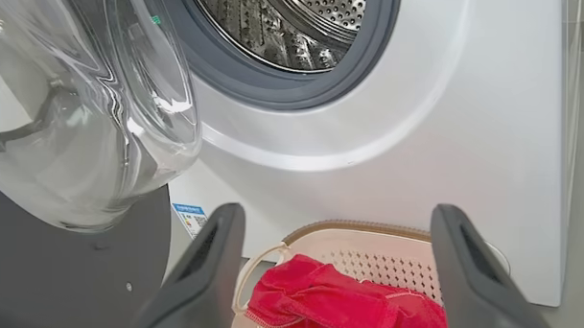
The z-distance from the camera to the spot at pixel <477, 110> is 42.3cm.
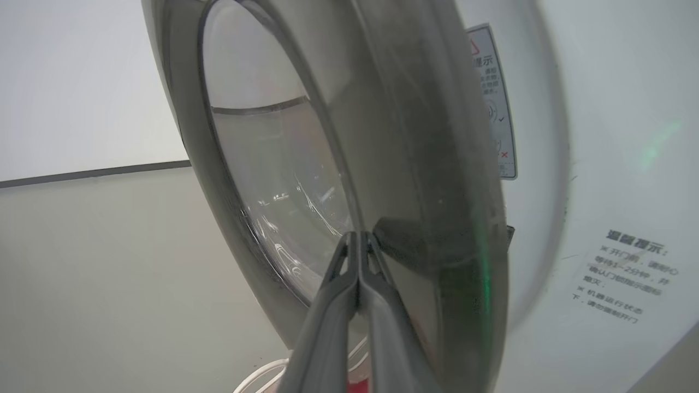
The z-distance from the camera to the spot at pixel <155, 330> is 64.6cm.
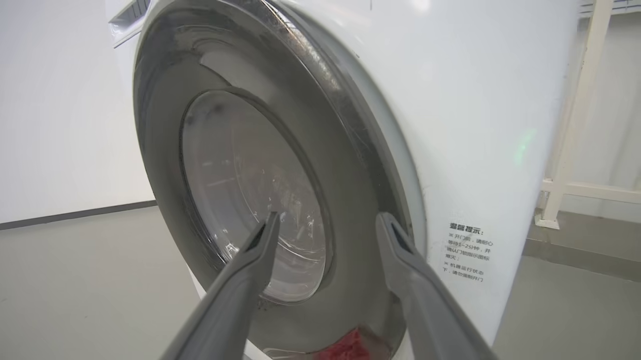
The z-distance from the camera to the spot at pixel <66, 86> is 112.1cm.
